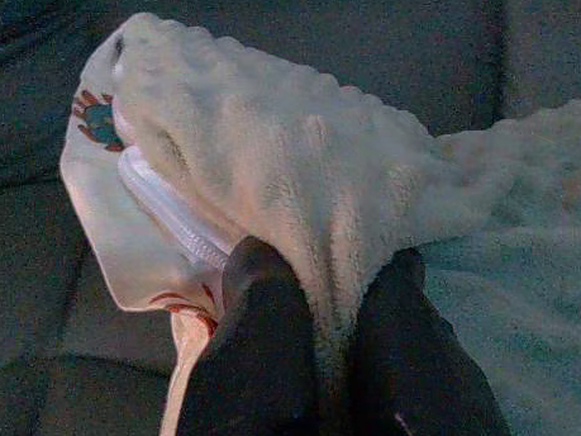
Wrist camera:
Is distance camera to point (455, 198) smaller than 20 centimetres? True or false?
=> true
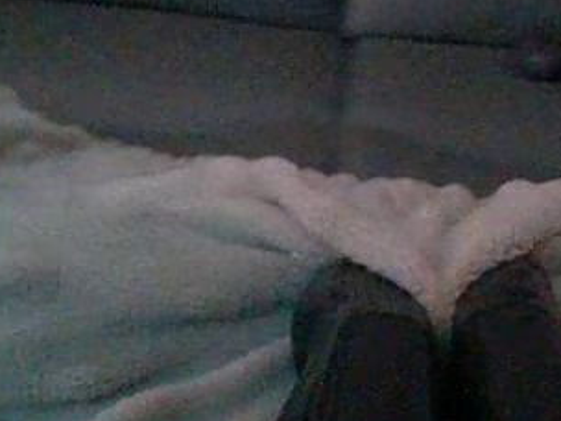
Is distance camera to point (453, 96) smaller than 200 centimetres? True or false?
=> true
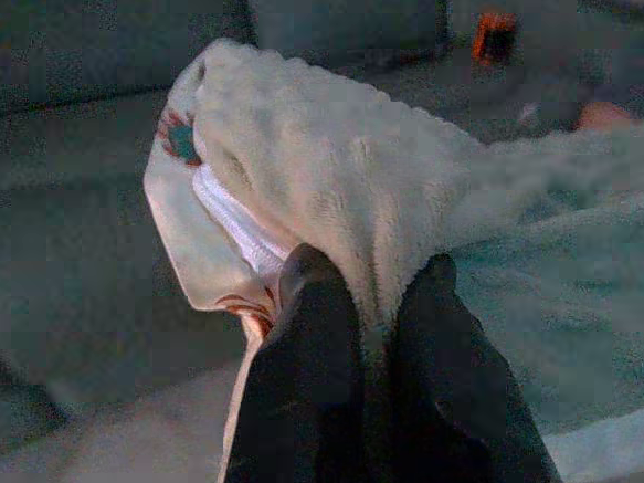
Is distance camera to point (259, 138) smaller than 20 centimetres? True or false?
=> true
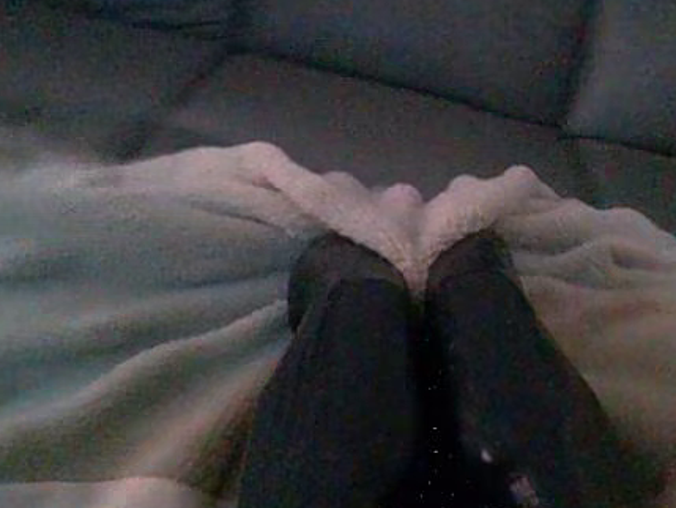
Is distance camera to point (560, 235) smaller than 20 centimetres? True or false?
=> true
